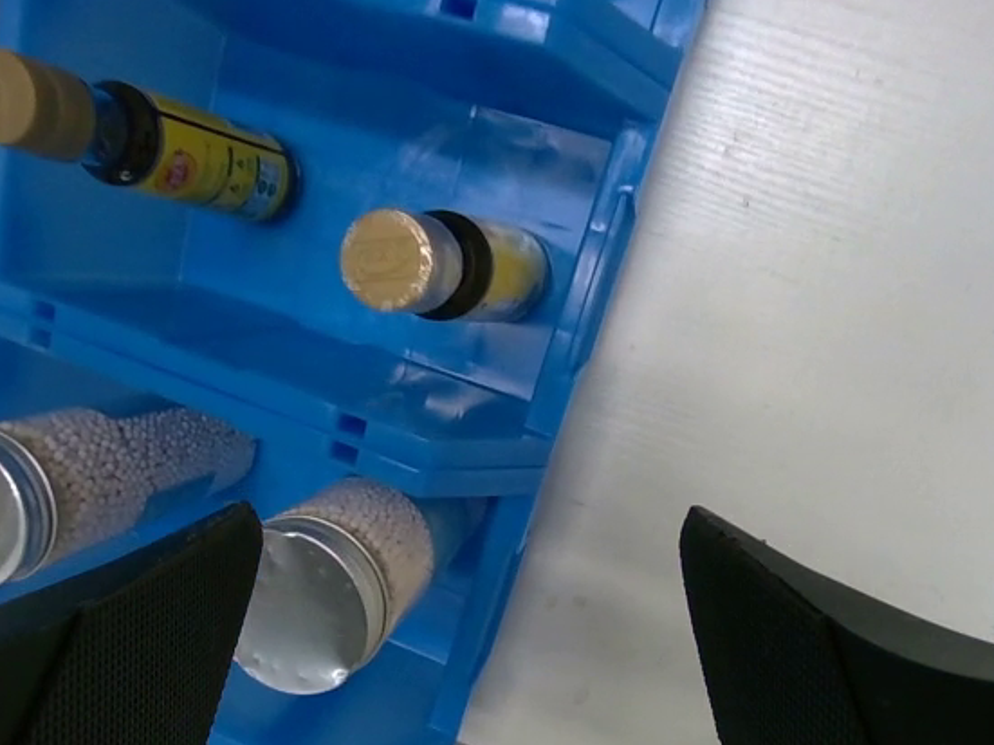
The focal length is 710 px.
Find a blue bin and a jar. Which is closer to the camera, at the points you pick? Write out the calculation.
Blue bin: at (504, 110), depth ≈ 32.2 cm
Jar: at (22, 493), depth ≈ 24.4 cm
Comparison: 24.4 < 32.2
Closer to the camera: jar
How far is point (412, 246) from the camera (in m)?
0.190
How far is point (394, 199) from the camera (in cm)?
34.4
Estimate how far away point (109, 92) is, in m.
0.247
